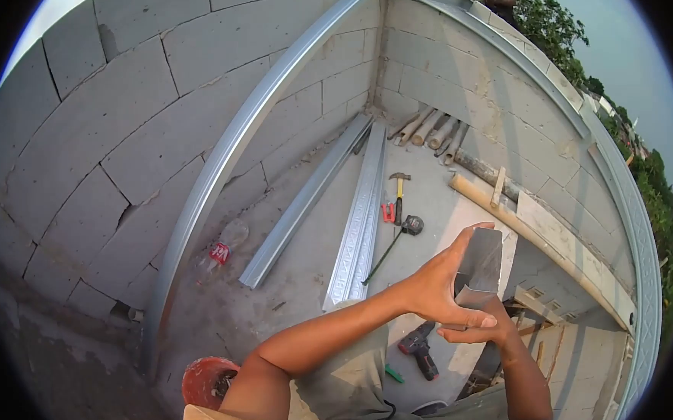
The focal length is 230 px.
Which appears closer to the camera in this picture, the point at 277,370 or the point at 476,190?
the point at 277,370

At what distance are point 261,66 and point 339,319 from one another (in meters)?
0.732

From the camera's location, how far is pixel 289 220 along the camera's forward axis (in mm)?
874

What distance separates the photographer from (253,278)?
0.754 meters

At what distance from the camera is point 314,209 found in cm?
98.8

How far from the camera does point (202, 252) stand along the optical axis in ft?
2.750

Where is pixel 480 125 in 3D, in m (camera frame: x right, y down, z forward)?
(0.797, -0.467, 1.048)

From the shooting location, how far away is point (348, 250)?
82.6cm

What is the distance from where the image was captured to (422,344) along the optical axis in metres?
0.629

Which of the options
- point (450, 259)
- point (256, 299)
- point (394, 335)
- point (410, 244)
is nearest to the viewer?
point (450, 259)

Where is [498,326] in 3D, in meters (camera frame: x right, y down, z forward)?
(0.241, 0.174, 0.252)

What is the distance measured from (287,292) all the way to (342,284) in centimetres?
19.9

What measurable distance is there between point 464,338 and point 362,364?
0.165m

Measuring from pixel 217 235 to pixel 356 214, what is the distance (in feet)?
1.876

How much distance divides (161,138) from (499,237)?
74.1cm

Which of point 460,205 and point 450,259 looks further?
point 460,205

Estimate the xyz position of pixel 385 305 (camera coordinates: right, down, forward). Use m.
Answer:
(0.059, 0.115, 0.260)

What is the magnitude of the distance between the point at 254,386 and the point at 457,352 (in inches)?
28.85

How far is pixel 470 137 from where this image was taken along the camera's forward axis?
112.7 cm

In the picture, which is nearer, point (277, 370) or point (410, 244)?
point (277, 370)

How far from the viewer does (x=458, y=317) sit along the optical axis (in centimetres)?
20.3

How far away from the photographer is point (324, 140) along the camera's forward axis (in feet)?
3.902

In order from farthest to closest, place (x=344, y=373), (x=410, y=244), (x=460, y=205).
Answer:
1. (x=460, y=205)
2. (x=410, y=244)
3. (x=344, y=373)
